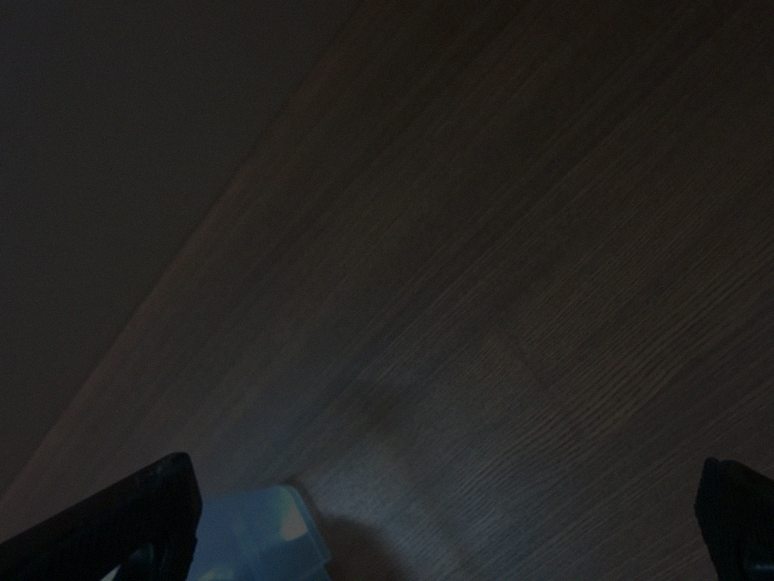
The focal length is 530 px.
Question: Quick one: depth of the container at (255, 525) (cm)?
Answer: That's 41.6 centimetres.

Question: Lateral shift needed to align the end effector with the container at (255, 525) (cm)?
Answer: About 16.6 centimetres left.

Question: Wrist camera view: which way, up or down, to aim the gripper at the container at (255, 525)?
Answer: Down, in its own frame.

